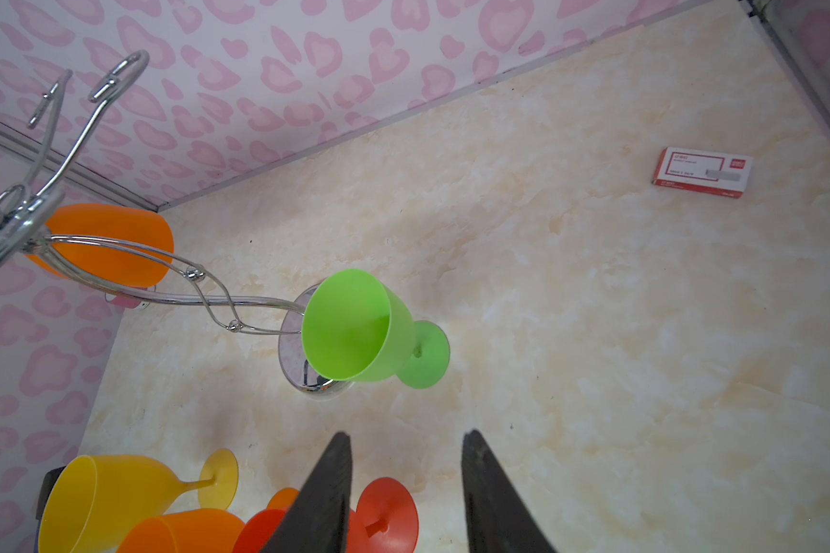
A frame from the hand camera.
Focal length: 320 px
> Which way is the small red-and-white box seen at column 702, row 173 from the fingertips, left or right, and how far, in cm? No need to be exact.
right 31 cm
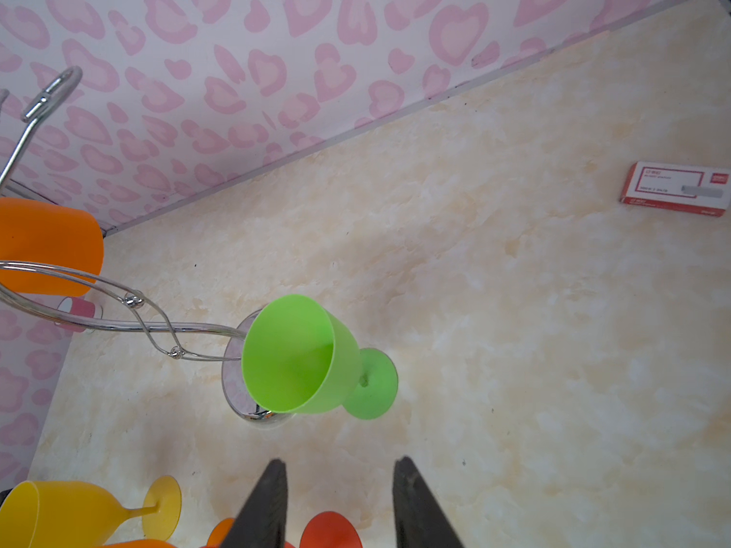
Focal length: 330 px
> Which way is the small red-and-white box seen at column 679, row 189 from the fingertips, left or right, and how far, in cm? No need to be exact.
right 32 cm
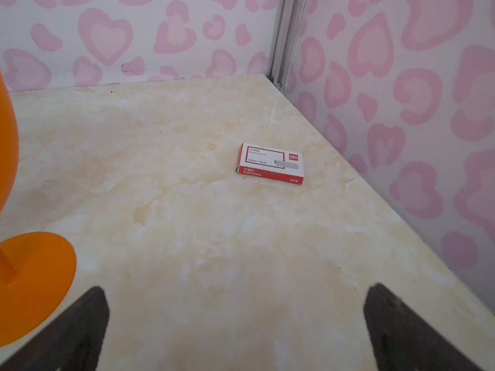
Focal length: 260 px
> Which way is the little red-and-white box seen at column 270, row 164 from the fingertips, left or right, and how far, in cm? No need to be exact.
right 4 cm
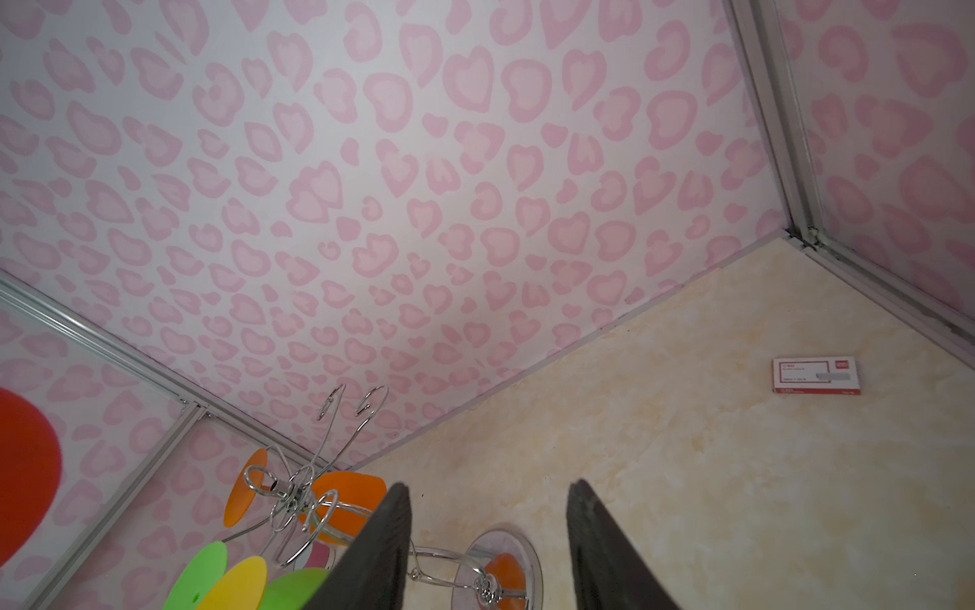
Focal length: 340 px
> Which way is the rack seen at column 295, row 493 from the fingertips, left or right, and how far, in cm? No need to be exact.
left 18 cm
